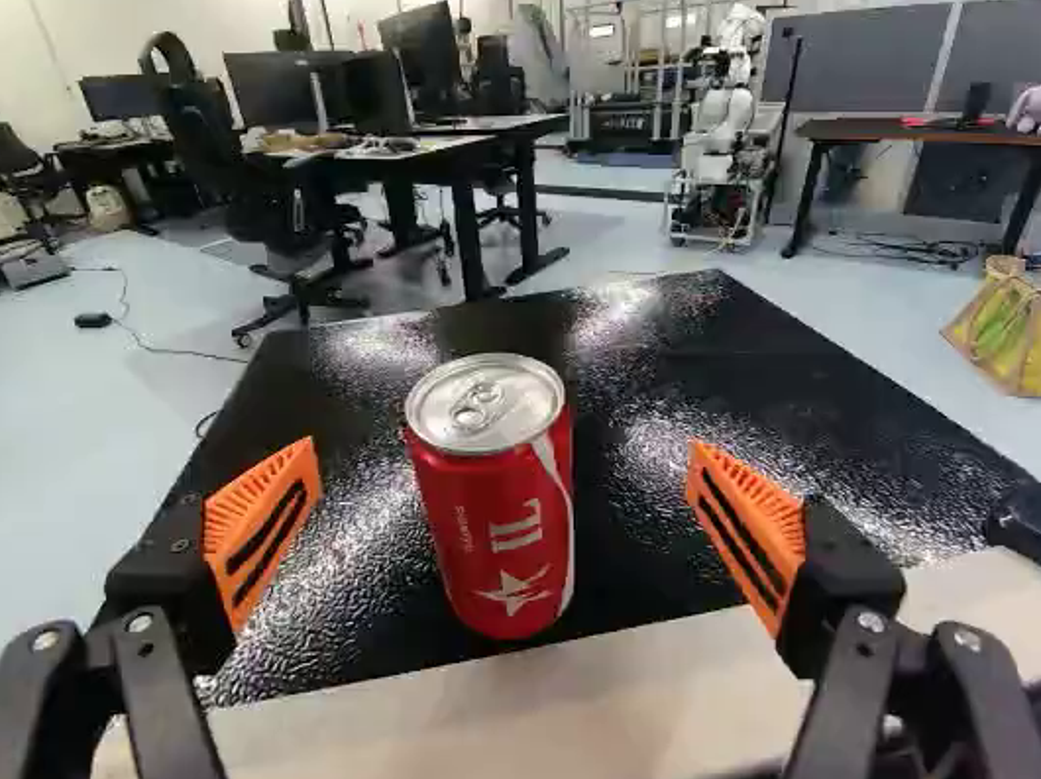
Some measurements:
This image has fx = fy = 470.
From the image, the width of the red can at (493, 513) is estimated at 52 mm.
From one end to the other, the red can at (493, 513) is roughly 115 mm.
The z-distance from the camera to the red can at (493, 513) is 153 mm.
